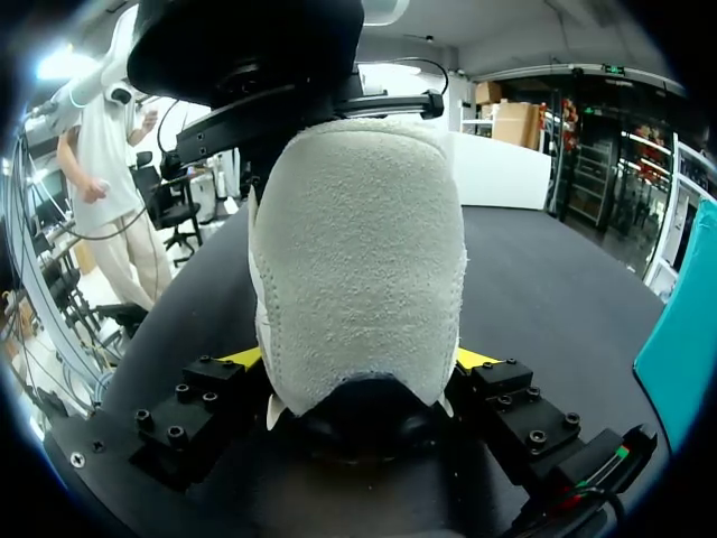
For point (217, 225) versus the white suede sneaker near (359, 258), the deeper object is point (217, 225).
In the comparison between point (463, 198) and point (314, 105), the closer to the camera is point (314, 105).
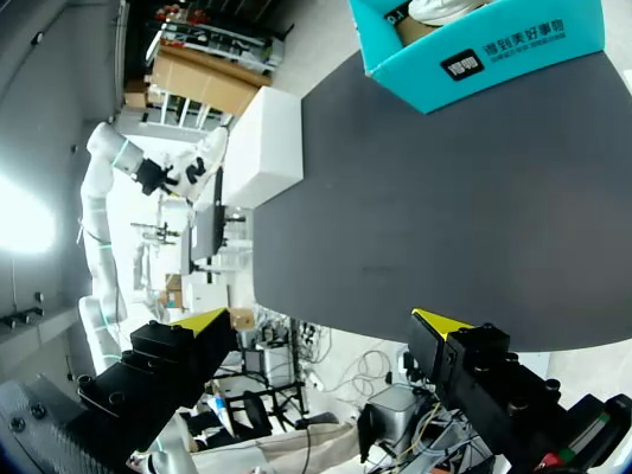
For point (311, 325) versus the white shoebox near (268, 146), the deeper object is point (311, 325).
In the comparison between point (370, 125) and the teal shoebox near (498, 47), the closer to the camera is the teal shoebox near (498, 47).
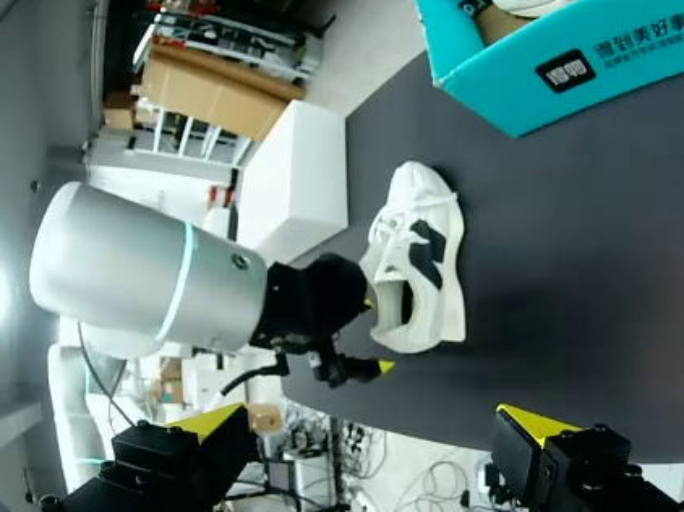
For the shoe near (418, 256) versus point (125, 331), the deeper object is the shoe near (418, 256).
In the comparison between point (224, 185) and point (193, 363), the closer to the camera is point (193, 363).
